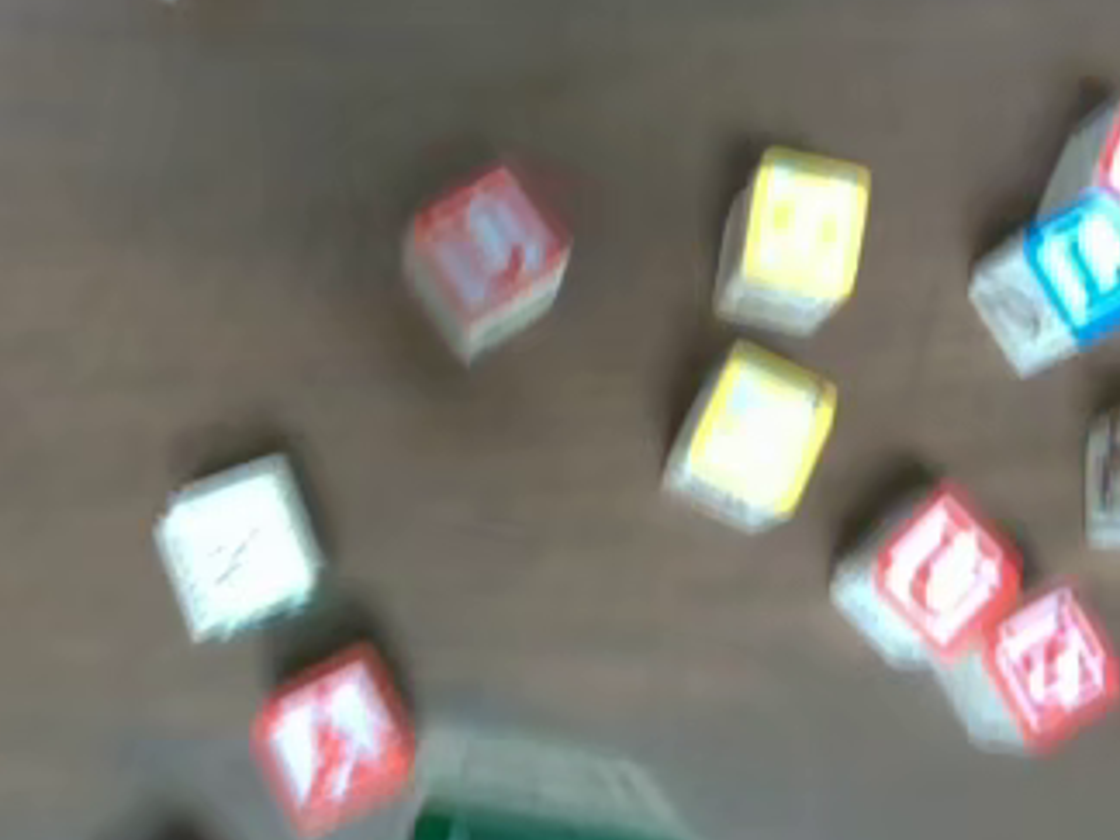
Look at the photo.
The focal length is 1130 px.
- How wide does the hand have to open to take the cow cube at (236,540) in mm? A rough figure will do.
- Something like 35 mm.
- I'd like to know the distance between the cow cube at (236,540) and the small wooden letter cube at (758,426). Give it in mm. A rough figure will do.
- Around 129 mm.
- What's the depth to the red-edged cube at (337,744) in mm? A rough figure will do.
- About 264 mm.
